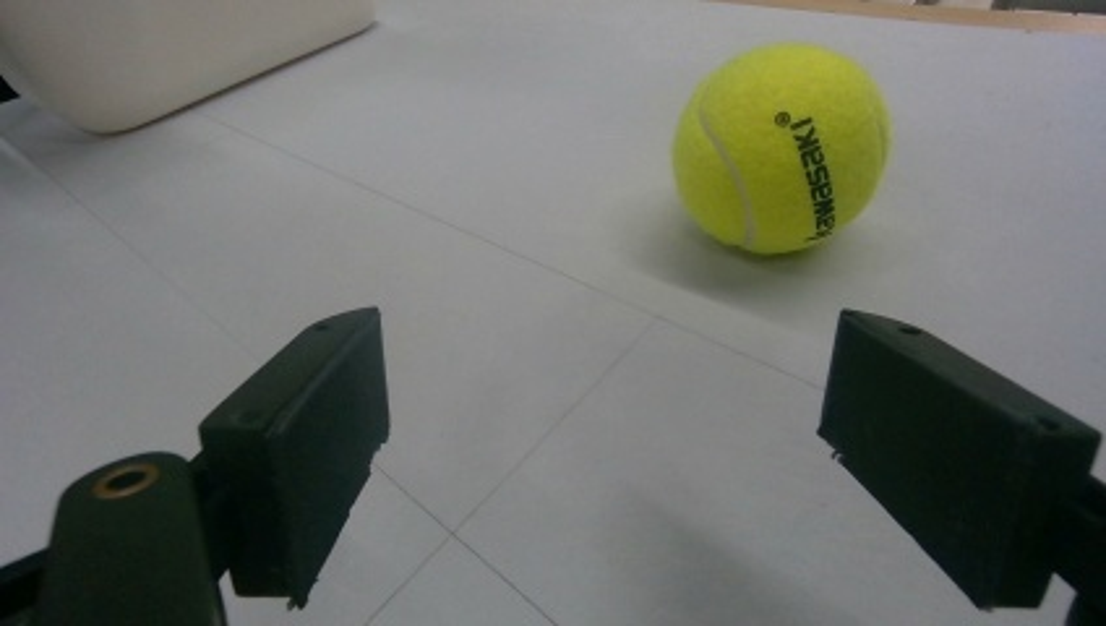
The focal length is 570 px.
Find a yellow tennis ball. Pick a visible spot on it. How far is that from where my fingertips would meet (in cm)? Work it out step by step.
Where the fingertips would meet: at (596, 345), depth ~ 11.2 cm
Yellow tennis ball: at (781, 144), depth ~ 15.9 cm
Ahead = object depth - fingertip depth = 15.9 - 11.2 = 4.7 cm
Right of the fingertips ~ 5.6 cm
Down from the fingertips ~ -5.4 cm
Straight-line distance = sqrt(ahead**2 + right**2 + down**2) = sqrt(4.7**2 + 5.6**2 + (-5.4)**2) = 9.1 cm
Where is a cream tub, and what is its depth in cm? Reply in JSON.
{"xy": [113, 61], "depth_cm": 32.8}
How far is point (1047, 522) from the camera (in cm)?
6.1
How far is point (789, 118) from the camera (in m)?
0.16
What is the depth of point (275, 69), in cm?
41.9
